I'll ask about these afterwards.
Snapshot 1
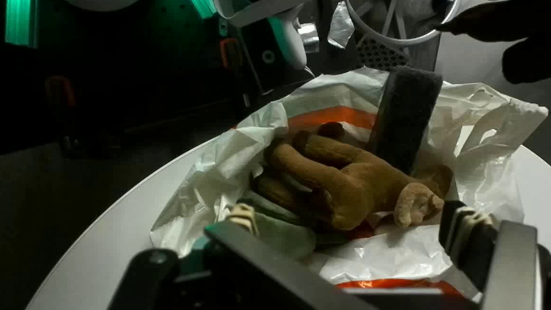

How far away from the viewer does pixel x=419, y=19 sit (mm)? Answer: 1557 millimeters
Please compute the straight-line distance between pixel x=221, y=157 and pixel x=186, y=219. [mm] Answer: 77 millimeters
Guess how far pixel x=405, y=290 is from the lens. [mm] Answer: 94 millimeters
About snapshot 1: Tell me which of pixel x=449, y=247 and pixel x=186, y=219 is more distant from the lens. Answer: pixel x=186, y=219
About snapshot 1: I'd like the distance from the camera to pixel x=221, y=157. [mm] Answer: 344 millimeters
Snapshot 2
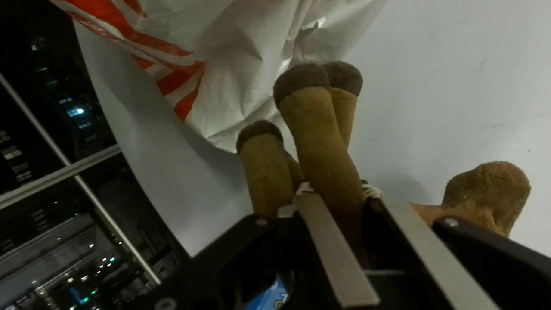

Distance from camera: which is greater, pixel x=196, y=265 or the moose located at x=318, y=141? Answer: the moose located at x=318, y=141
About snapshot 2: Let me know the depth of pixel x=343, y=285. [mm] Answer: 76 millimeters
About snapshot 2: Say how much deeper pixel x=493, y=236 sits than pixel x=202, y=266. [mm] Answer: 23 millimeters
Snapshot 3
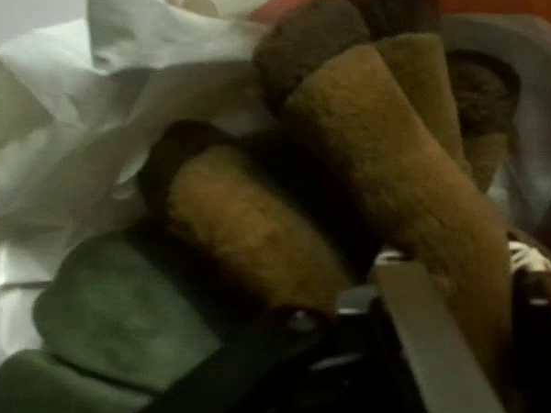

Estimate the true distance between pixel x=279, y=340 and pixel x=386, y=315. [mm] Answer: 20 millimeters
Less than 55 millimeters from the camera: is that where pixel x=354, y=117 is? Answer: no
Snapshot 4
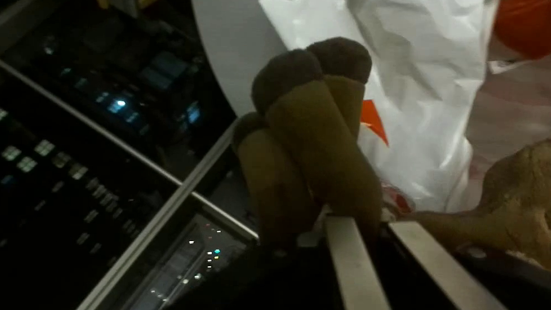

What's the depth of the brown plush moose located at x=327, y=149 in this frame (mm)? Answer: 146 millimeters
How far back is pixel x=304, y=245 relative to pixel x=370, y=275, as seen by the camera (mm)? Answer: 23 millimeters
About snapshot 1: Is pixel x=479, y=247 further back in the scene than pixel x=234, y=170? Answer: no
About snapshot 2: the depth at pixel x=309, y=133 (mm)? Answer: 150 millimeters
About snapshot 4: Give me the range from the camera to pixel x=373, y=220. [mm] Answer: 144 millimeters
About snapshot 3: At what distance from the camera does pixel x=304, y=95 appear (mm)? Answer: 127 millimeters
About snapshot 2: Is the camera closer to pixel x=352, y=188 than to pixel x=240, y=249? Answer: no
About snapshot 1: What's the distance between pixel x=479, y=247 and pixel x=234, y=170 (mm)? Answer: 241 millimeters
